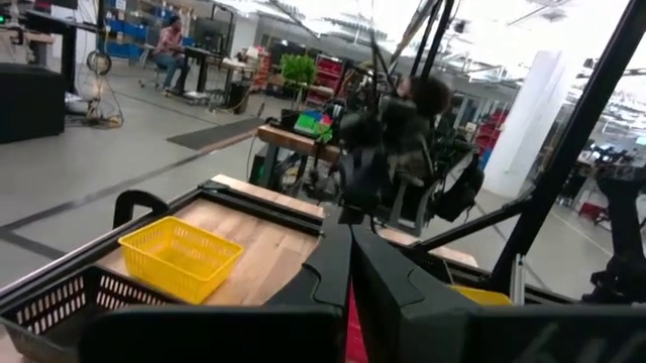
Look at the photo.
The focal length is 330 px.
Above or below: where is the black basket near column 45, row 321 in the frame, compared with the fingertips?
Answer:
below
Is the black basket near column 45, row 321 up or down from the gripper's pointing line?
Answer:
down
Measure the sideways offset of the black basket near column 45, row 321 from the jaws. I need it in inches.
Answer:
left 12.7 in
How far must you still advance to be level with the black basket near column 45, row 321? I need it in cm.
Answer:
around 19.0 cm
